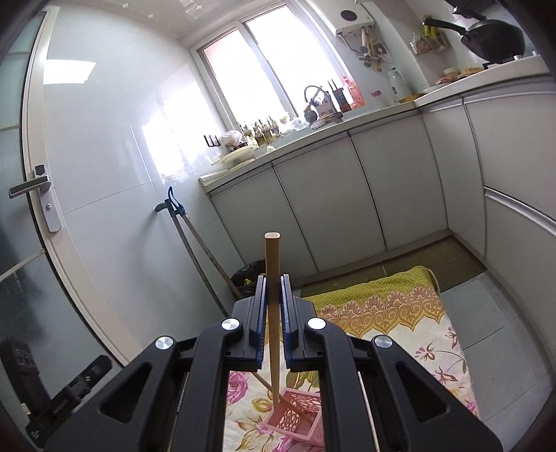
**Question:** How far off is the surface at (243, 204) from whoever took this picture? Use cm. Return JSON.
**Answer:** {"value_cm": 112.7}

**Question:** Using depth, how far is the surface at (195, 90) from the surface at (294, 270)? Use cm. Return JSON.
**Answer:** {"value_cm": 155.3}

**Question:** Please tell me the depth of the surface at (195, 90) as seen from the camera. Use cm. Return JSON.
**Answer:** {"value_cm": 137.8}

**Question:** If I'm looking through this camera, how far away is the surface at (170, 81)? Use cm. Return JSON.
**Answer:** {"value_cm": 107.1}

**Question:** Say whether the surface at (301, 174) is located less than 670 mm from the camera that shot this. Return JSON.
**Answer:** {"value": false}

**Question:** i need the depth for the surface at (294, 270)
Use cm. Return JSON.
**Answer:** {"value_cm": 120.8}

